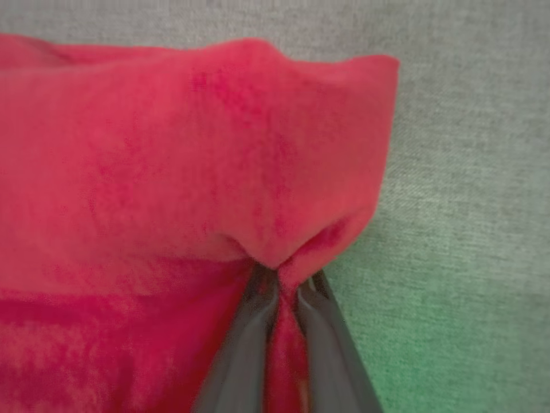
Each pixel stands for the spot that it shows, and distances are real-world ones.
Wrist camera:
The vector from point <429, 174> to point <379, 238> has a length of 0.025 m.
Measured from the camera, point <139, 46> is 0.102 m away.
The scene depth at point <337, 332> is 0.063 m.
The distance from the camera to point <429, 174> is 0.088 m.
